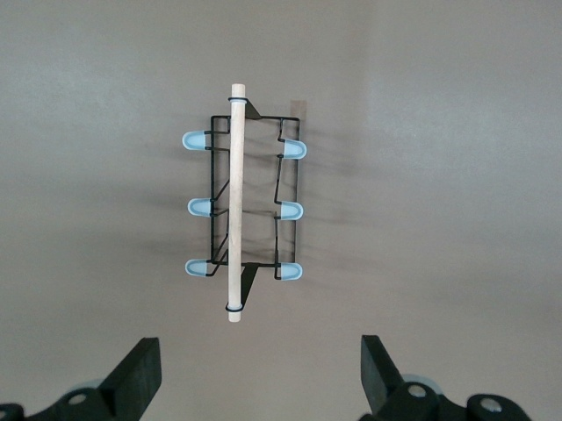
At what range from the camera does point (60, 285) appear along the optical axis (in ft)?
1.847

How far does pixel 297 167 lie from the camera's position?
20.43 inches

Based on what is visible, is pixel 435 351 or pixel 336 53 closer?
pixel 336 53

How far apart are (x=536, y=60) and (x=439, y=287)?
14.24 inches

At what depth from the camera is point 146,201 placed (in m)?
0.535

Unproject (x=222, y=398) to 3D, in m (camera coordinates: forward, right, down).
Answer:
(0.590, -0.107, 0.322)

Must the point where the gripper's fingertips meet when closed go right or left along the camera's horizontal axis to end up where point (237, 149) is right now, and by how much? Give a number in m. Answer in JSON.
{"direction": "left", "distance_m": 0.035}

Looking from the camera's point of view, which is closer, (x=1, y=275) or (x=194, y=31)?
(x=194, y=31)

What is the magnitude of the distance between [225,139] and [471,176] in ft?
1.242

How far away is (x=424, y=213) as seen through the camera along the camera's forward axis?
1.723ft

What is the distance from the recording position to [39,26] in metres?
0.496

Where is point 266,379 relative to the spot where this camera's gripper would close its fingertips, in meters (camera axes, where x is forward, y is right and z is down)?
(0.416, -0.019, 0.221)

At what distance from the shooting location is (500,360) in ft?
1.841

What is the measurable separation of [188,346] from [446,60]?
0.605 metres

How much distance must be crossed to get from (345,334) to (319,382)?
100 mm

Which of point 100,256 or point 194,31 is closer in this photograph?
point 194,31

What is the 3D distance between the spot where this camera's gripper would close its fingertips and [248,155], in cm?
38.8

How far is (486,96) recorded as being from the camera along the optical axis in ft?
1.620

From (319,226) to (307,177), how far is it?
79 millimetres

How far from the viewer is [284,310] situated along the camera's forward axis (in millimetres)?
558

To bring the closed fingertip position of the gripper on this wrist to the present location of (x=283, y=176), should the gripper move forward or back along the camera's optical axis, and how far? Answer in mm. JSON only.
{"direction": "forward", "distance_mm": 358}

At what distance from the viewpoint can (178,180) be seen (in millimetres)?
528

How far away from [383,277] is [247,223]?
9.21 inches

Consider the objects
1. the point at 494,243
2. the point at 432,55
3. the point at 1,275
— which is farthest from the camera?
the point at 1,275

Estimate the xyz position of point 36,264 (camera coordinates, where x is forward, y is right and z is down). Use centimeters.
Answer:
(55.8, -40.9, 8.3)

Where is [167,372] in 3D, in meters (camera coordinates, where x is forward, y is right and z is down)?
(0.584, -0.201, 0.274)

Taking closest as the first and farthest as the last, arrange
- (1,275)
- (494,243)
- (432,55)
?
(432,55)
(494,243)
(1,275)
